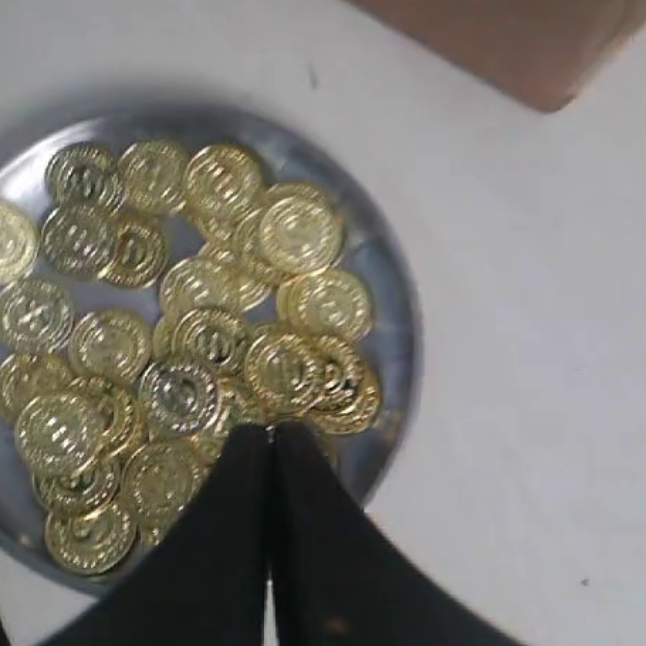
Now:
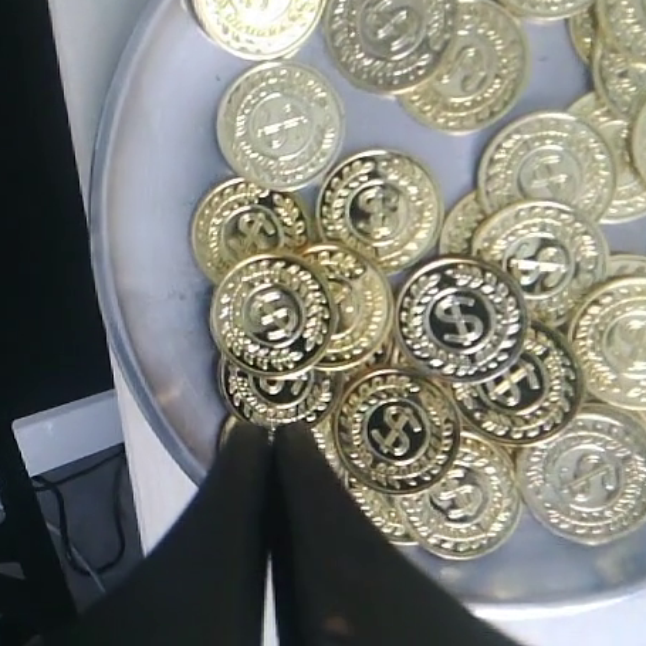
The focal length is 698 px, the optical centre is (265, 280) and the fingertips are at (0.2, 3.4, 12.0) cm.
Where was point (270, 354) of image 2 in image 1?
[62, 459]
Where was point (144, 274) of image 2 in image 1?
out of view
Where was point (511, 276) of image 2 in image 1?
[198, 356]
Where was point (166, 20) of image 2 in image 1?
out of view
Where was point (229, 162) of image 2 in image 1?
[4, 346]
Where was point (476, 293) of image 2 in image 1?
[182, 373]
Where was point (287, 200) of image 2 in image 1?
[49, 358]
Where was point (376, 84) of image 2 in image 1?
[83, 274]
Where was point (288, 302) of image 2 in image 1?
[66, 420]
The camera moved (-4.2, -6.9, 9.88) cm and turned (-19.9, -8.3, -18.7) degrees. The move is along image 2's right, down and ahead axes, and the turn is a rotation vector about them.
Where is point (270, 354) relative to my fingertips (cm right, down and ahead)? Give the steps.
Match in image 1: (62, 459)
Lens distortion: small
Corrected for the turn = (62, 459) rotated by (19.9, 8.3, 18.7) degrees = (163, 160)
Disparity in y = 160 - 354 = -194 px
Pixels from centre = 160 - 280 = -120 px
Depth = (focal length × move down - pixels from centre × move ahead) / disparity = (698 × (-6.9) - (-120) × 9.88) / (-194) = (-4816.2 - (-1185.6)) / (-194) = -3630.6 / (-194) = 18.7 cm
Right of the camera = (x - centre x) × depth / focal length = (270 - 265) × 18.7 / 698 = 0.1 cm
Down from the camera = (y - centre y) × depth / focal length = (354 - 280) × 18.7 / 698 = 2.0 cm
Offset = (right, down, depth) - fingertips = (0.1, 2.0, 18.7) - (0.2, 3.4, 12.0) = (-0.1, -1.4, 6.7) cm
Would the fingertips close on that exact spot? no
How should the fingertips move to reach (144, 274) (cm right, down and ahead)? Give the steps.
Match in image 1: out of view, so can't triangulate
Estimated depth ≈ 19.2 cm
Right of the camera = (x - centre x) × depth / focal length = (144 - 265) × 19.2 / 698 = -3.3 cm
Down from the camera = (y - centre y) × depth / focal length = (274 - 280) × 19.2 / 698 = -0.2 cm
Offset = (right, down, depth) - fingertips = (-3.3, -0.2, 19.2) - (0.2, 3.4, 12.0) = (-3.5, -3.6, 7.2) cm
Would the fingertips close on that exact spot? no
